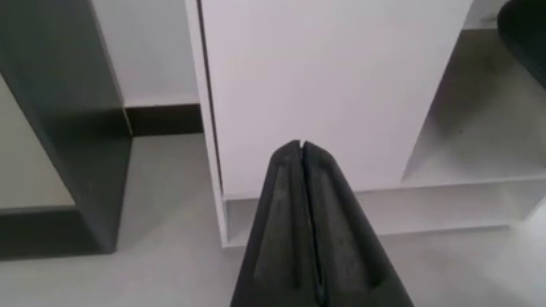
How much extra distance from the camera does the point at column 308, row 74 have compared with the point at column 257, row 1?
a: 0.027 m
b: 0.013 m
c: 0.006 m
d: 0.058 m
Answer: d
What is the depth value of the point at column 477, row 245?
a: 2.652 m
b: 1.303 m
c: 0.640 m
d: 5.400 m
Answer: c
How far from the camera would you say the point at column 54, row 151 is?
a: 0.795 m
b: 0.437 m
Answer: b
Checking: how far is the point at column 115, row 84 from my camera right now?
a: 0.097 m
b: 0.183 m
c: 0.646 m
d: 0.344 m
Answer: c
